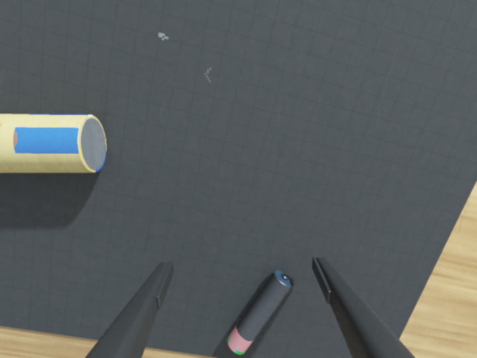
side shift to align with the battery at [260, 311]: Right 0.8 cm.
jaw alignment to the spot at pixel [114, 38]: Left 4.7 cm, then up 9.1 cm.
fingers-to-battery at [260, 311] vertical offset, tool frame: Down 2.4 cm.
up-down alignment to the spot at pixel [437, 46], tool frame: Up 8.9 cm.
